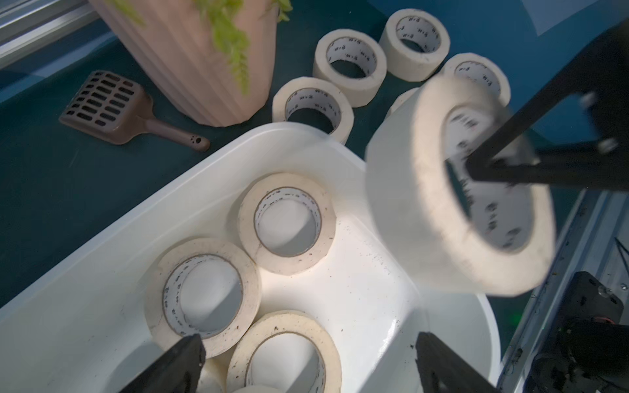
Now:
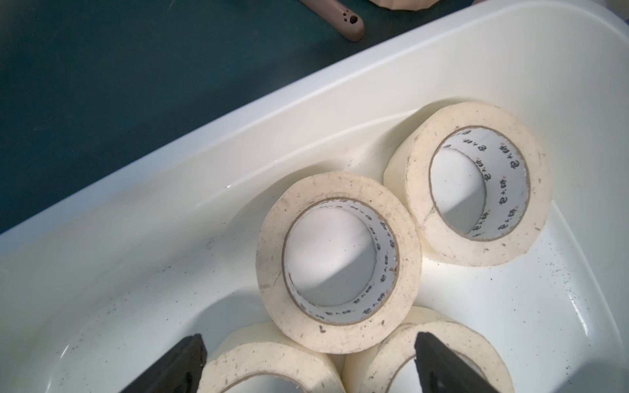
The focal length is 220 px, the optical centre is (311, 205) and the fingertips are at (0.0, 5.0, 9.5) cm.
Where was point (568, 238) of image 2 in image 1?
[370, 235]
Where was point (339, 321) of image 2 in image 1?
[209, 335]
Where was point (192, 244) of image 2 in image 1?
[108, 314]
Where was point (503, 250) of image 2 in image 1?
[311, 257]
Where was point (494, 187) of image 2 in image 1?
[314, 216]
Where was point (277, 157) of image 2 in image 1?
[150, 241]
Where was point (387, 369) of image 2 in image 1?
[244, 358]
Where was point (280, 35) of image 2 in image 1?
[154, 160]
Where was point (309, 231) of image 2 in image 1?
[197, 280]
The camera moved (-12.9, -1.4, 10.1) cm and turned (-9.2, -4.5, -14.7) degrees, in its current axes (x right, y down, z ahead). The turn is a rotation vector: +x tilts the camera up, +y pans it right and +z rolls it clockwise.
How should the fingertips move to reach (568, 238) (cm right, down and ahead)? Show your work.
Same point in image 1: (370, 235)
Lens distortion: small
With the camera's turn undone = (370, 235) rotated by (9.2, 4.5, 14.7) degrees = (383, 216)
Shift in x = 383 - 568 = -185 px
Pixels from centre = 383 - 311 = 72 px
Depth = (focal length × move right - pixels from centre × move ahead) / shift = (220 × (-12.9) - 72 × 10.1) / (-185) = (-2838 - 727.2) / (-185) = -3565.2 / (-185) = 19.3 cm
Right of the camera ≈ 22.6 cm
Down from the camera ≈ 2.7 cm
From the fingertips = (right, down, depth) - fingertips = (22.6, 2.7, 19.3) - (0.0, 5.0, 9.5) = (22.6, -2.3, 9.8) cm
Would closing now pinch that exact spot? no
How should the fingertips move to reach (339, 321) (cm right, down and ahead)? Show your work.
Same point in image 1: (209, 335)
Lens distortion: small
With the camera's turn undone = (209, 335) rotated by (9.2, 4.5, 14.7) degrees = (213, 264)
Shift in x = 213 - 339 = -126 px
Pixels from centre = 213 - 311 = -98 px
Depth = (focal length × move right - pixels from centre × move ahead) / shift = (220 × (-12.9) - (-98) × 10.1) / (-126) = (-2838 - (-989.8)) / (-126) = -1848.2 / (-126) = 14.7 cm
Right of the camera ≈ 1.8 cm
Down from the camera ≈ 7.2 cm
From the fingertips = (right, down, depth) - fingertips = (1.8, 7.2, 14.7) - (0.0, 5.0, 9.5) = (1.8, 2.2, 5.2) cm
Would closing now pinch that exact spot? no
